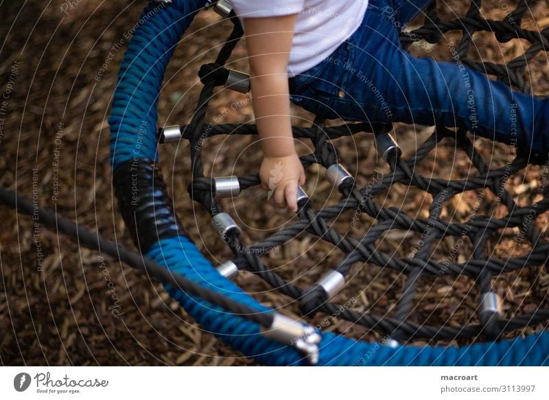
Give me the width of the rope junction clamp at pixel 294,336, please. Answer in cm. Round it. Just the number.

3

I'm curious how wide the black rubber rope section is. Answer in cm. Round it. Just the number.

7

